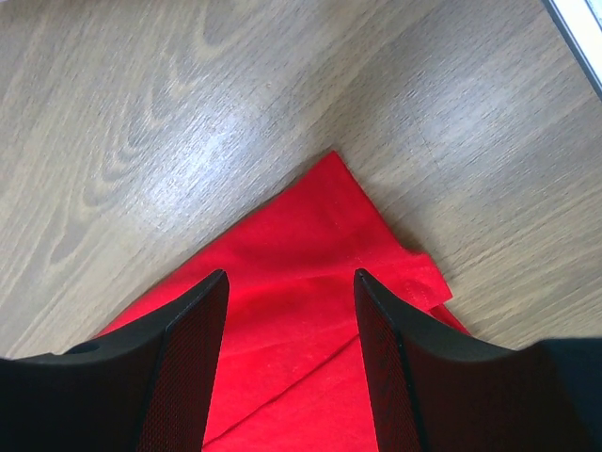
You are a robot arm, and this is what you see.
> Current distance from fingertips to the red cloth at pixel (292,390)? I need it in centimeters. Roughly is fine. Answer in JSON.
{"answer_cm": 15}
